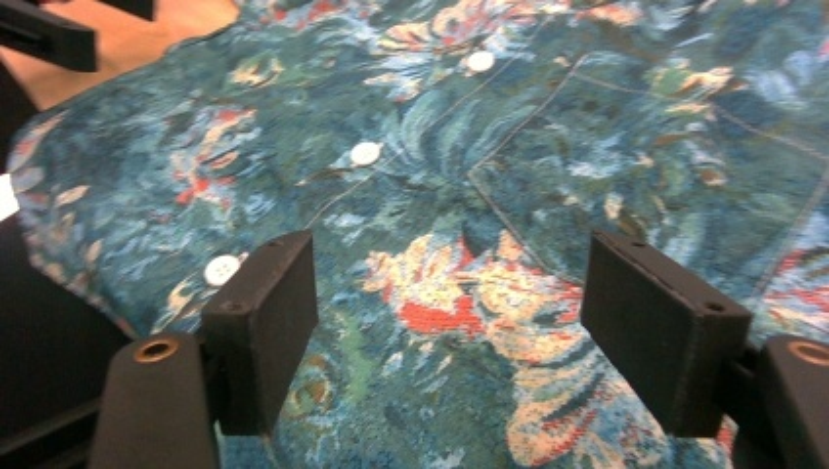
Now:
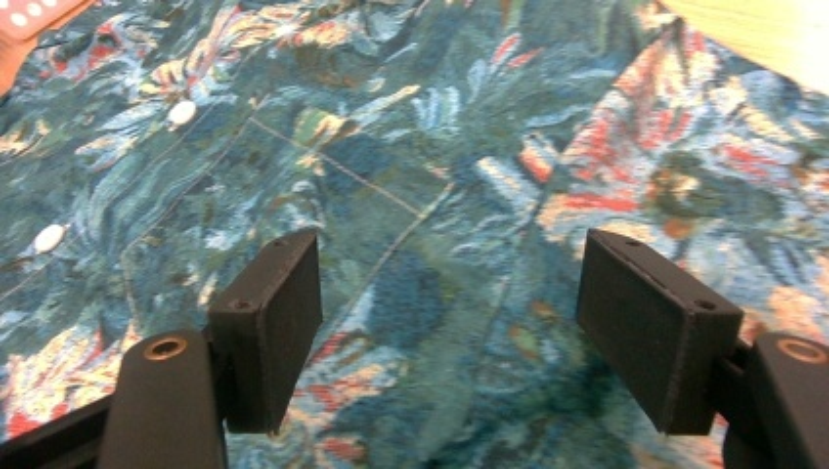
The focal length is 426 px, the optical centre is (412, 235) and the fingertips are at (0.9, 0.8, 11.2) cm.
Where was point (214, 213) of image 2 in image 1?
[569, 147]
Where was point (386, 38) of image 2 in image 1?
[666, 28]
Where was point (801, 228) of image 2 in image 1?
out of view
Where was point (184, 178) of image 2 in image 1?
[507, 117]
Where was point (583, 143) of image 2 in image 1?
out of view
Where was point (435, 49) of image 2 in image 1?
[738, 40]
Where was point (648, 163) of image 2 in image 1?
out of view
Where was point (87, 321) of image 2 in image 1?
[443, 230]
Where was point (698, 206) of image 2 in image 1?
out of view
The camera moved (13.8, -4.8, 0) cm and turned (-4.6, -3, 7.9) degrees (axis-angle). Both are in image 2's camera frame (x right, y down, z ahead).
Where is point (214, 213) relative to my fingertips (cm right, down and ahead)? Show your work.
Same point in image 1: (569, 147)
Lens distortion: small
Corrected for the turn = (569, 147) rotated by (4.6, 3, -7.9) degrees = (582, 85)
Shift in x = 582 - 214 = 368 px
Pixels from centre = 582 - 412 = 170 px
Depth = (focal length × move right - pixels from centre × move ahead) / shift = (426 × 13.8 - 170 × 0) / 368 = (5878.8 - 0) / 368 = 5878.8 / 368 = 16.0 cm
Right of the camera = (x - centre x) × depth / focal length = (214 - 412) × 16.0 / 426 = -7.4 cm
Down from the camera = (y - centre y) × depth / focal length = (213 - 235) × 16.0 / 426 = -0.8 cm
Offset = (right, down, depth) - fingertips = (-7.4, -0.8, 16.0) - (0.9, 0.8, 11.2) = (-8.3, -1.6, 4.8) cm
Between the fingers? no
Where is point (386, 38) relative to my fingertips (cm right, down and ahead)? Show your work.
Same point in image 1: (666, 28)
Lens distortion: small
Corrected for the turn = (666, 28) rotated by (4.6, 3, -7.9) degrees = (674, -62)
Shift in x = 674 - 386 = 288 px
Pixels from centre = 674 - 412 = 262 px
Depth = (focal length × move right - pixels from centre × move ahead) / shift = (426 × 13.8 - 262 × 0) / 288 = (5878.8 - 0) / 288 = 5878.8 / 288 = 20.4 cm
Right of the camera = (x - centre x) × depth / focal length = (386 - 412) × 20.4 / 426 = -1.2 cm
Down from the camera = (y - centre y) × depth / focal length = (38 - 235) × 20.4 / 426 = -9.4 cm
Offset = (right, down, depth) - fingertips = (-1.2, -9.4, 20.4) - (0.9, 0.8, 11.2) = (-2.1, -10.2, 9.2) cm
Between the fingers? no
